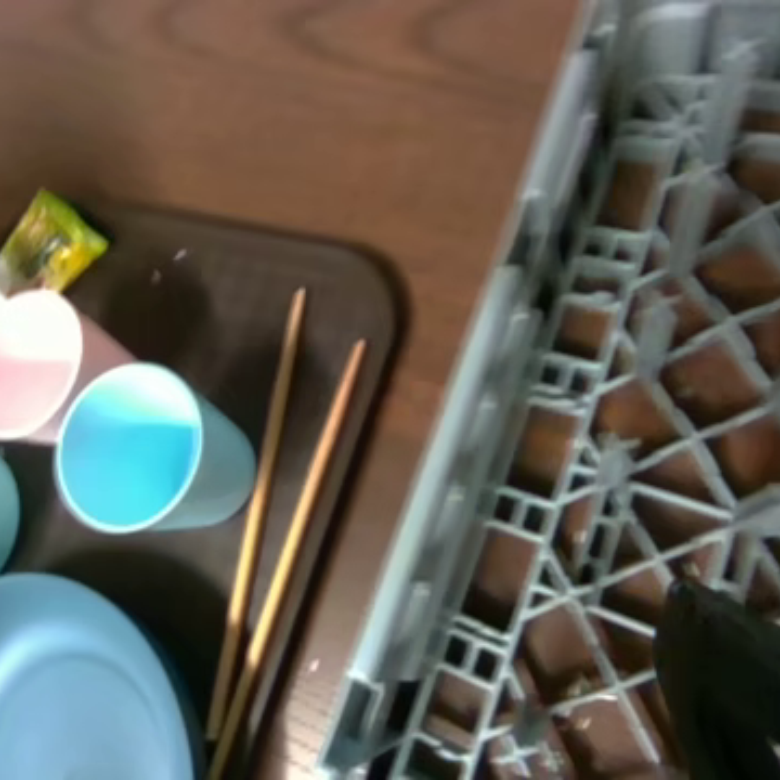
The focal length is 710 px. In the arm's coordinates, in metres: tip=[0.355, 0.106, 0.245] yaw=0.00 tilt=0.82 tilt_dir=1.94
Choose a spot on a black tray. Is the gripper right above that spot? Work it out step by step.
Black tray: at (187, 291)
Going straight down, the gripper lands at: (495, 629)
Offset right in the image: about -0.165 m
Offset up in the image: about 0.192 m
Image right, in the arm's axes = (cos(yaw), sin(yaw)) = (cos(0.00), sin(0.00)) = (1.000, 0.000)
Image up, in the arm's axes = (-sin(yaw), cos(yaw)) = (0.000, 1.000)
Move = offset right * image right + offset up * image up = -0.165 * (1.000, 0.000) + 0.192 * (0.000, 1.000) = (-0.165, 0.192) m
New position = tip + move = (0.355, 0.106) + (-0.165, 0.192) = (0.190, 0.298) m
Length of the move = sqrt((-0.165)^2 + 0.192^2) = 0.253 m
Lined up (within 0.02 m)? 0.253 >= 0.02, so no
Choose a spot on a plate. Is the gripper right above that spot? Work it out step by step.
Plate: at (53, 692)
Going straight down, the gripper lands at: (495, 629)
Offset right in the image: about -0.238 m
Offset up in the image: about -0.035 m
Image right, in the arm's axes = (cos(yaw), sin(yaw)) = (cos(0.00), sin(0.00)) = (1.000, 0.000)
Image up, in the arm's axes = (-sin(yaw), cos(yaw)) = (0.000, 1.000)
Move = offset right * image right + offset up * image up = -0.238 * (1.000, 0.000) + (-0.035) * (0.000, 1.000) = (-0.238, -0.035) m
New position = tip + move = (0.355, 0.106) + (-0.238, -0.035) = (0.117, 0.071) m
Length of the move = sqrt((-0.238)^2 + (-0.035)^2) = 0.241 m
Lined up (within 0.02 m)? 0.241 >= 0.02, so no
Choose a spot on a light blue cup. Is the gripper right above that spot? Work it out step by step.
Light blue cup: at (154, 453)
Going straight down, the gripper lands at: (495, 629)
Offset right in the image: about -0.163 m
Offset up in the image: about 0.086 m
Image right, in the arm's axes = (cos(yaw), sin(yaw)) = (cos(0.00), sin(0.00)) = (1.000, 0.000)
Image up, in the arm's axes = (-sin(yaw), cos(yaw)) = (0.000, 1.000)
Move = offset right * image right + offset up * image up = -0.163 * (1.000, 0.000) + 0.086 * (0.000, 1.000) = (-0.163, 0.086) m
New position = tip + move = (0.355, 0.106) + (-0.163, 0.086) = (0.192, 0.192) m
Length of the move = sqrt((-0.163)^2 + 0.086^2) = 0.184 m
Lined up (within 0.02 m)? 0.184 >= 0.02, so no
